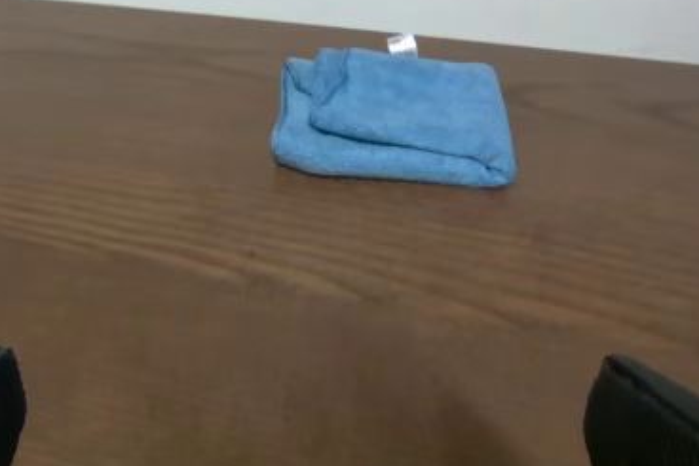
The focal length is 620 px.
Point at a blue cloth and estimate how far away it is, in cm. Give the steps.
Position in the image: (386, 116)
Opposite edges: (282, 107), (507, 124)
Apparent size = sqrt((507 - 282)^2 + (124 - 107)^2) = 226 px
Real size: about 15.5 cm
Depth = focal length * real size / apparent size = 620 * 15.5 / 226 = 42.5 cm
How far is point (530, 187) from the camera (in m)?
0.403
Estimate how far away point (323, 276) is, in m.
0.333
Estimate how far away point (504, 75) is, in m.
0.540
